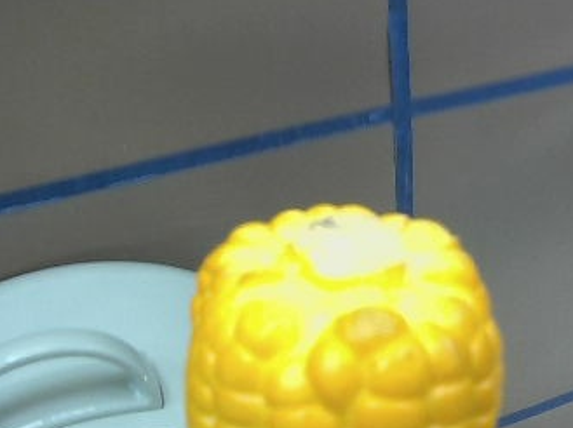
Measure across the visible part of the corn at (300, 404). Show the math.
Physical span ≈ 4.4 cm
Edge pixels: (187, 404), (498, 404)
Span in the image = 498 − 187 = 311 px
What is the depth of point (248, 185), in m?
0.390
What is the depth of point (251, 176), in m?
0.388
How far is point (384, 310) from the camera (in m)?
0.105
